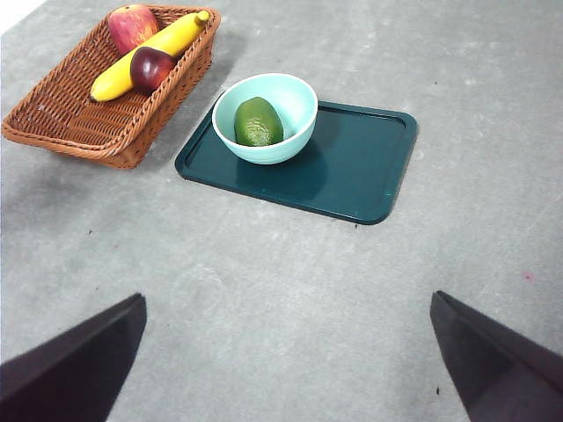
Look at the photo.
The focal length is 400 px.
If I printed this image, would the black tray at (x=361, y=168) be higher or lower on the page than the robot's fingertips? higher
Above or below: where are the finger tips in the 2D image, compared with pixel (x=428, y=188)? below
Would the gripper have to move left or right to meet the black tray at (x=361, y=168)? right
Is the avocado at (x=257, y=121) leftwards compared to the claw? yep
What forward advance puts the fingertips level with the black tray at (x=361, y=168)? 33cm
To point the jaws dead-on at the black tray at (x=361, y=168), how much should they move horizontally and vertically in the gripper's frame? right 8cm, then down 5cm
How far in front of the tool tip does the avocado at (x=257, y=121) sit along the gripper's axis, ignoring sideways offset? 35cm
